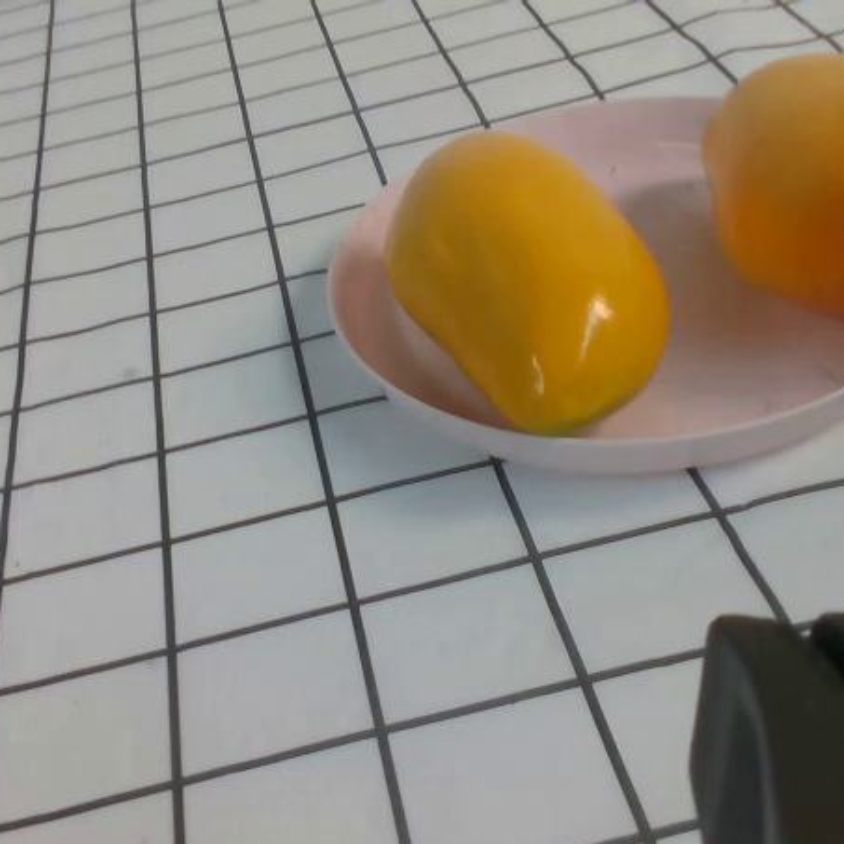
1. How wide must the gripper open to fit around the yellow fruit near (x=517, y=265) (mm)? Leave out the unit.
60
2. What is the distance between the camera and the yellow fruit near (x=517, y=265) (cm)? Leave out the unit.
28.9
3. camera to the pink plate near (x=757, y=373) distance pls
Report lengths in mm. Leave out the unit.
316
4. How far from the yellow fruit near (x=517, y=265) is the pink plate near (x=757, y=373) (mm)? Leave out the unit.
80
